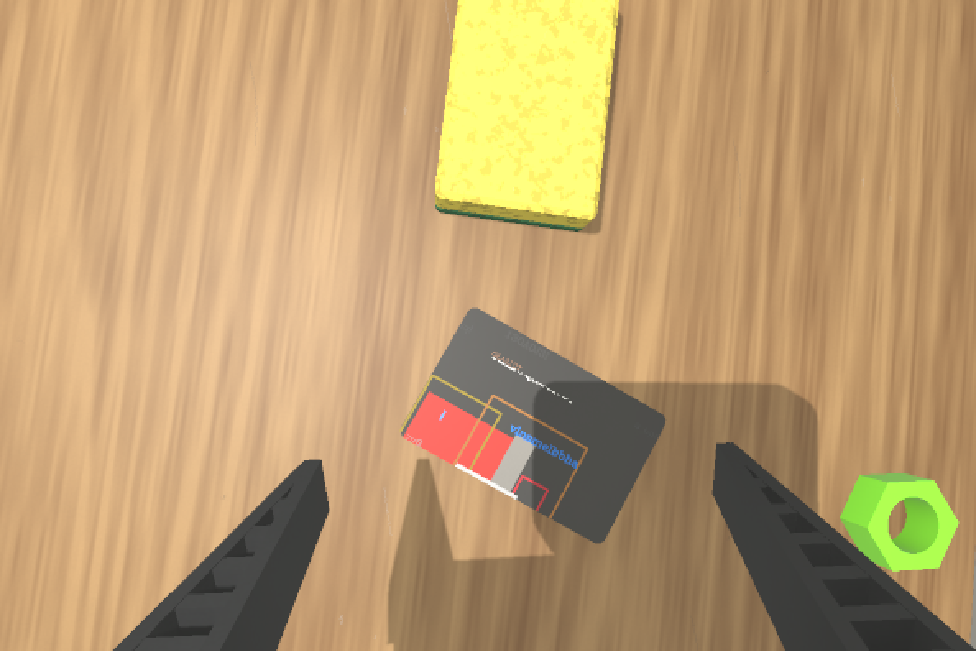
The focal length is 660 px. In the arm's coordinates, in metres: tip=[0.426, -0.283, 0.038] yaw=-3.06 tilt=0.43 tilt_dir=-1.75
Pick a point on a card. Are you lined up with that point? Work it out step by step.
Card: at (534, 426)
Going straight down, the gripper lands at: (488, 433)
Gap right in the picture ≈ 0.017 m
Gap up in the picture ≈ 0.002 m
Picture right, in the arm's axes = (cos(yaw), sin(yaw)) = (cos(-3.06), sin(-3.06)) = (-0.997, -0.082)
Picture up, in the arm's axes = (-sin(yaw), cos(yaw)) = (0.082, -0.997)
Move = gap right × picture right + gap up × picture up = 0.017 × (-0.997, -0.082) + 0.002 × (0.082, -0.997) = (-0.017, -0.003) m
New position = tip + move = (0.426, -0.283) + (-0.017, -0.003) = (0.409, -0.286) m
Distance to move = √((-0.017)² + (-0.003)²) = 0.017 m
Lined up (within 0.02 m)? 0.017 < 0.02, so yes
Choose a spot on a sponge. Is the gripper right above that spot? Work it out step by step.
Sponge: at (526, 96)
Going straight down, the gripper lands at: (488, 433)
Gap right in the picture ≈ 0.016 m
Gap up in the picture ≈ 0.116 m
Picture right, in the arm's axes = (cos(yaw), sin(yaw)) = (cos(-3.06), sin(-3.06)) = (-0.997, -0.082)
Picture up, in the arm's axes = (-sin(yaw), cos(yaw)) = (0.082, -0.997)
Move = gap right × picture right + gap up × picture up = 0.016 × (-0.997, -0.082) + 0.116 × (0.082, -0.997) = (-0.006, -0.117) m
New position = tip + move = (0.426, -0.283) + (-0.006, -0.117) = (0.420, -0.400) m
Distance to move = √((-0.006)² + (-0.117)²) = 0.117 m
Lined up (within 0.02 m)? 0.117 ≥ 0.02, so no
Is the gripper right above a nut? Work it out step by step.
Nut: at (917, 530)
Going straight down, the gripper lands at: (488, 433)
Gap right in the picture ≈ 0.164 m
Gap up in the picture ≈ -0.045 m
Picture right, in the arm's axes = (cos(yaw), sin(yaw)) = (cos(-3.06), sin(-3.06)) = (-0.997, -0.082)
Picture up, in the arm's axes = (-sin(yaw), cos(yaw)) = (0.082, -0.997)
Move = gap right × picture right + gap up × picture up = 0.164 × (-0.997, -0.082) + (-0.045) × (0.082, -0.997) = (-0.167, 0.031) m
New position = tip + move = (0.426, -0.283) + (-0.167, 0.031) = (0.259, -0.252) m
Distance to move = √((-0.167)² + 0.031²) = 0.170 m
Lined up (within 0.02 m)? 0.170 ≥ 0.02, so no
